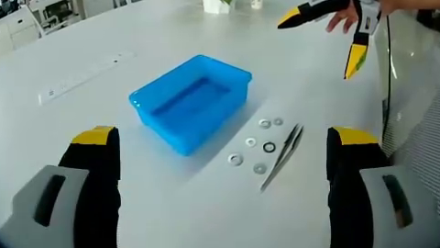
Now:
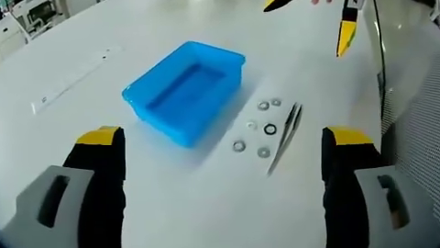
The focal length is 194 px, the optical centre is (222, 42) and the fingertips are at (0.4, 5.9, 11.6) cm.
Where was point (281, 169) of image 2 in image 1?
[275, 185]
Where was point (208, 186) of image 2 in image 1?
[202, 194]
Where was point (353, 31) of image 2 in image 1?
[363, 55]
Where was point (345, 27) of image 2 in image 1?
[354, 50]
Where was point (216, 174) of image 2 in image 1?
[211, 184]
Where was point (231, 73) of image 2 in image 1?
[237, 89]
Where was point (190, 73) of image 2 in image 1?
[197, 85]
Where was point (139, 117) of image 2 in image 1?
[143, 121]
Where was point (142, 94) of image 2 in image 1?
[149, 100]
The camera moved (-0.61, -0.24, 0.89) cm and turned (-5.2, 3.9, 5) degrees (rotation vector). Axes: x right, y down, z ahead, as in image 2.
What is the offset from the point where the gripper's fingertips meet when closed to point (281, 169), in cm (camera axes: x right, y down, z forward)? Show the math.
Same point in image 1: (275, 185)
Lens distortion: too large to triangulate
Depth ~ 19.0 cm
Right of the camera ~ 7.0 cm
Down from the camera ~ 15.2 cm
From the fingertips = (right, down, depth) - fingertips = (7.0, 15.2, 19.0) - (0.4, 5.9, 11.6) = (6.6, 9.3, 7.4) cm
If I closed now, would that point be between the fingertips? no
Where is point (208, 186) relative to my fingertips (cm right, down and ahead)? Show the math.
Same point in image 1: (202, 194)
Lens distortion: too large to triangulate
Depth ~ 18.0 cm
Right of the camera ~ -1.7 cm
Down from the camera ~ 16.6 cm
From the fingertips = (right, down, depth) - fingertips = (-1.7, 16.6, 18.0) - (0.4, 5.9, 11.6) = (-2.1, 10.7, 6.4) cm
If I closed now, would that point be between the fingertips? no
